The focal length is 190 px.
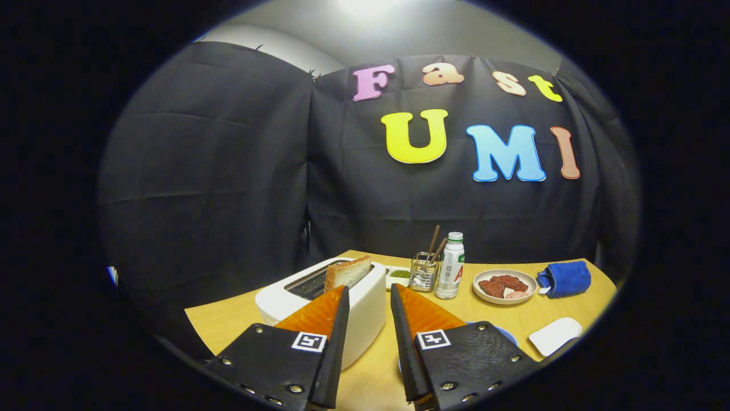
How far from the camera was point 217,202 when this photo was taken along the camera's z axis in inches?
23.48

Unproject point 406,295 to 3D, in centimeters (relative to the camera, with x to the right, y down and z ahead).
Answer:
(2.6, 6.8, 12.0)

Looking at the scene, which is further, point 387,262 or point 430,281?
point 387,262

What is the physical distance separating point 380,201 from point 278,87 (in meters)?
0.99

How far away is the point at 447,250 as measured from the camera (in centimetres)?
42.6

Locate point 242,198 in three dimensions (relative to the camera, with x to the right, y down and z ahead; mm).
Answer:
(-581, -76, 707)

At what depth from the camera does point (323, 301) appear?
0.371ft

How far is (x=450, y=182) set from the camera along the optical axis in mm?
758

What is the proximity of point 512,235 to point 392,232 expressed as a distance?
57.7cm

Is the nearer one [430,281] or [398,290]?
[398,290]

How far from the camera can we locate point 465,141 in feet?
2.34

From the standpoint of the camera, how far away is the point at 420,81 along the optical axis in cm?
75.6

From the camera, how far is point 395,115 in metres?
0.82

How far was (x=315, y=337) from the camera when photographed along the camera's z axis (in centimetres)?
6.4

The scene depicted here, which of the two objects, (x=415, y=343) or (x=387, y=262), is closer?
(x=415, y=343)

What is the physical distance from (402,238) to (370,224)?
0.570 ft

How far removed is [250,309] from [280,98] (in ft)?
3.75

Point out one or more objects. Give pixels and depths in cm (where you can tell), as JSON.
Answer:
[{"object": "leafy greens", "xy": [400, 274], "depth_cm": 57.7}, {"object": "light wood table", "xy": [377, 365]}]
